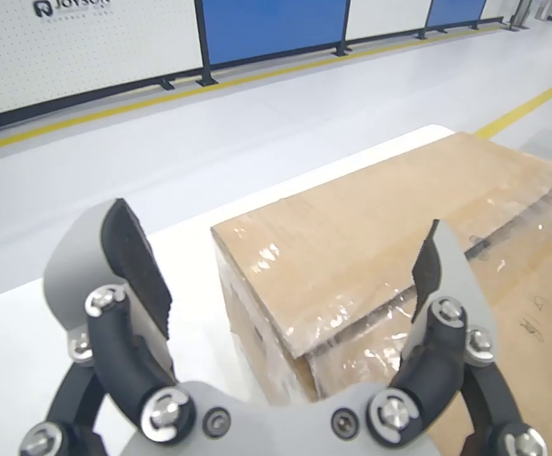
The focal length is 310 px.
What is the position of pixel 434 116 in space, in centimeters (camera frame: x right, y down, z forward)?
(109.6, -76.9, 202.4)

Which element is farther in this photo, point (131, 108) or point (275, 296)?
point (131, 108)

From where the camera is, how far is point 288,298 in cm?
17.7

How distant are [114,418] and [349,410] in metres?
0.31

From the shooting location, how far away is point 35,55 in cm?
161.1

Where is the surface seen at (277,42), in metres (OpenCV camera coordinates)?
(0.009, -1.575, 2.465)

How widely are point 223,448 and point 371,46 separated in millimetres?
3776

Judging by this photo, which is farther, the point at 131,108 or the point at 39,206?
the point at 131,108

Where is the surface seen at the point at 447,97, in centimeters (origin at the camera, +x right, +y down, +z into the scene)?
(133.9, -101.5, 226.0)

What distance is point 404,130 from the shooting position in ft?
6.14

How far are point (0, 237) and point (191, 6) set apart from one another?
177.7cm

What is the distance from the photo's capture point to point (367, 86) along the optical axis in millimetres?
2355

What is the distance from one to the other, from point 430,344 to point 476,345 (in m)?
0.01

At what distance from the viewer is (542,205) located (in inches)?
9.11

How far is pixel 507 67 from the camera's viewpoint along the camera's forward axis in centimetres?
283.5

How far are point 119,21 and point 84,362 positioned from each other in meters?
2.30

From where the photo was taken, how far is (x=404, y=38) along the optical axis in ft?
11.04

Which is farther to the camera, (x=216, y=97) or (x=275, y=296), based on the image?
(x=216, y=97)

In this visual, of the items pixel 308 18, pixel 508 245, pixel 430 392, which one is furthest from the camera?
pixel 308 18

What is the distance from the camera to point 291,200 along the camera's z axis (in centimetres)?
24.4

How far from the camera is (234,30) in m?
2.21

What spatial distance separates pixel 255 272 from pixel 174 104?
84.43 inches

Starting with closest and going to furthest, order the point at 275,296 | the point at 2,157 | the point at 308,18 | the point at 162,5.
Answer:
the point at 275,296
the point at 2,157
the point at 162,5
the point at 308,18
